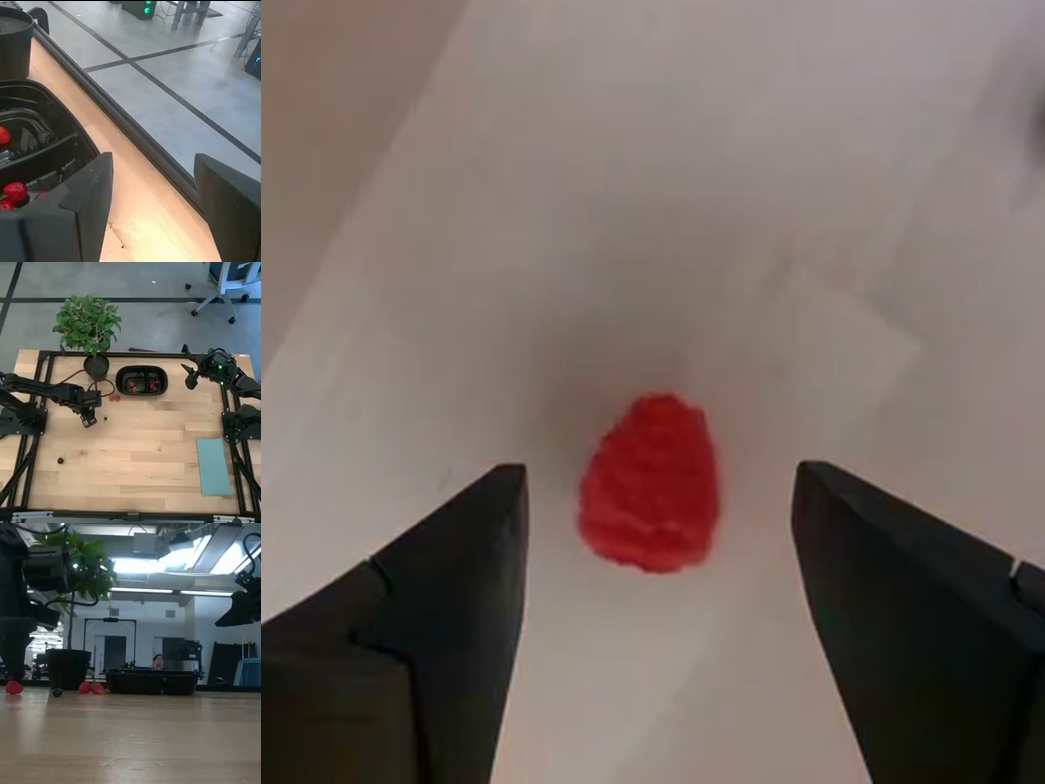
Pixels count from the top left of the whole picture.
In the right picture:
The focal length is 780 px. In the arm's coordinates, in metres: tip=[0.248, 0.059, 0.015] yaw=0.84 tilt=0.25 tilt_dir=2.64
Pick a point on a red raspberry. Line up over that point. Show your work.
Red raspberry: pixel (654, 481)
Spot straight below the gripper: (643, 476)
Gap right in the image ~ 0.002 m
Gap up in the image ~ -0.001 m
Image right, in the arm's axes = (cos(yaw), sin(yaw)) = (cos(0.84), sin(0.84)) = (0.667, 0.745)
Image up, in the arm's axes = (-sin(yaw), cos(yaw)) = (-0.745, 0.667)
Move = gap right * image right + gap up * image up = 0.002 * (0.667, 0.745) + (-0.001) * (-0.745, 0.667) = (0.002, 0.001) m
Goal = tip + move = (0.248, 0.059) + (0.002, 0.001) = (0.250, 0.060) m
Length of the move = sqrt(0.002**2 + 0.001**2) = 0.002 m
Lined up before the move (within 0.02 m)? 0.002 < 0.02, so yes
